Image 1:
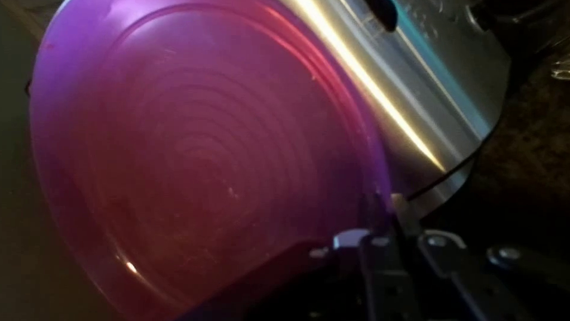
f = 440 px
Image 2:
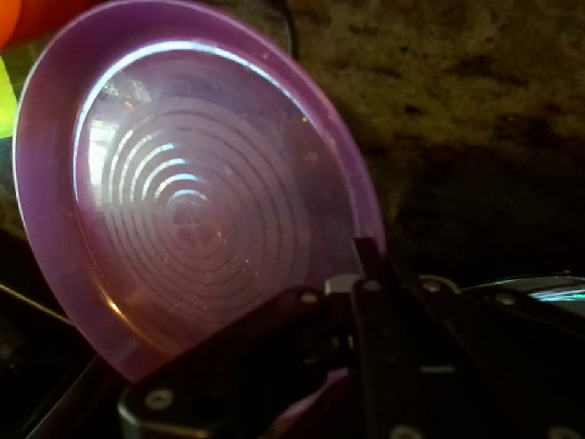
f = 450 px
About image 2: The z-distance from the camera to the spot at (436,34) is 233 mm.
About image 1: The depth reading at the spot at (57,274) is 250 mm.
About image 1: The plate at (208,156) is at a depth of 196 mm.
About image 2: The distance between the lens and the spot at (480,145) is 258 mm.
